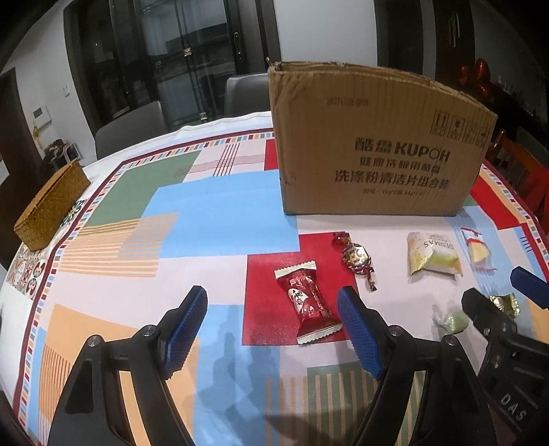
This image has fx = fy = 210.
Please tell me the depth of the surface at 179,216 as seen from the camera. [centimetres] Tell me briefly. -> Roughly 25.8 centimetres from the viewpoint.
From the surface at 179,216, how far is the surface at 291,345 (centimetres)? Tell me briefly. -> Around 20.8 centimetres.
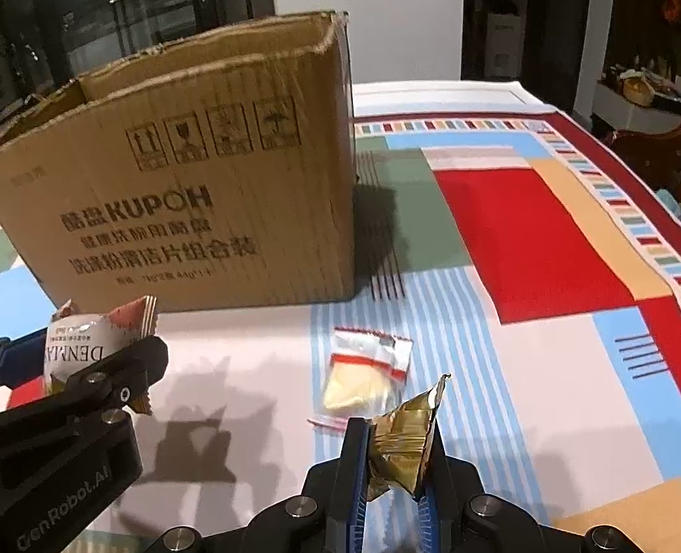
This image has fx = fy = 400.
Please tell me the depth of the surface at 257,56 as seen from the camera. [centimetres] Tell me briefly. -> Roughly 14.3 centimetres from the viewpoint.
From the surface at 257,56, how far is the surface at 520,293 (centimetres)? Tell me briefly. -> Around 19.8 centimetres.
